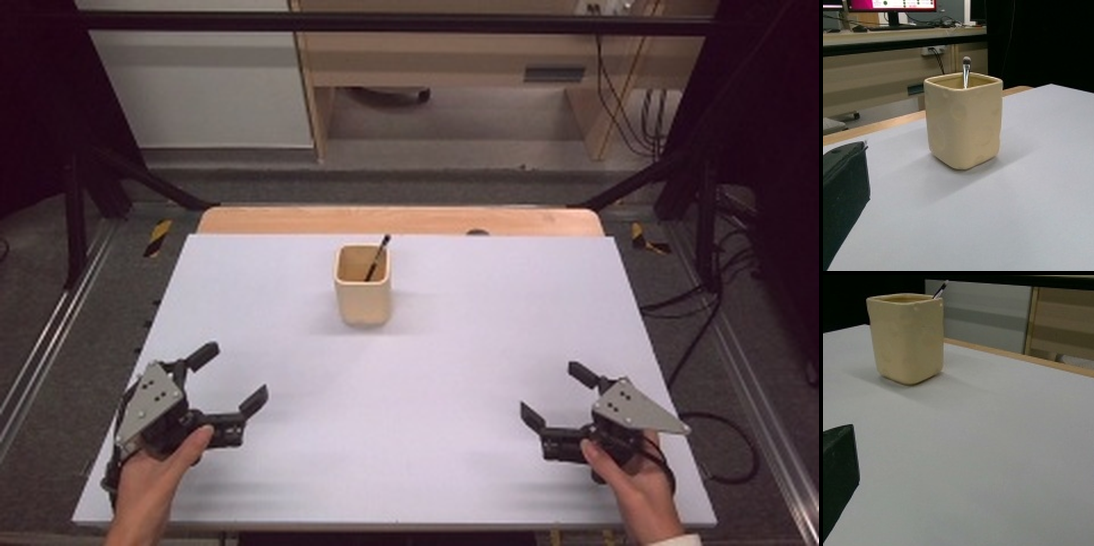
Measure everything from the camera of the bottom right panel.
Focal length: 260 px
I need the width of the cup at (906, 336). 98 millimeters.
